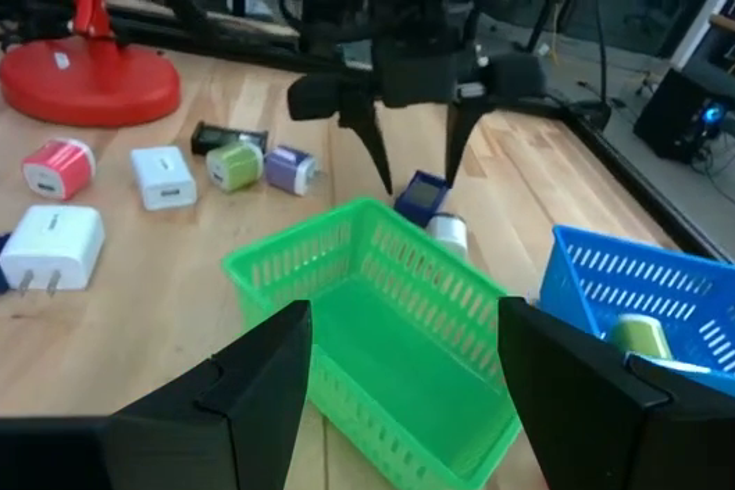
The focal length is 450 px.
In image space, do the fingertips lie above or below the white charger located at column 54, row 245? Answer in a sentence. In the camera image, the fingertips are below the white charger located at column 54, row 245.
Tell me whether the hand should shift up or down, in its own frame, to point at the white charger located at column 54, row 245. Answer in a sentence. To aim directly at the white charger located at column 54, row 245, the end effector must shift, in its own frame, down.
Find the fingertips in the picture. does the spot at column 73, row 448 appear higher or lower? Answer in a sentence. In the picture, the spot at column 73, row 448 appears lower than the fingertips.
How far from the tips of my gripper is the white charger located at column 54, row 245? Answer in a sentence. Measured from the fingertips, the white charger located at column 54, row 245 is 23.0cm away.
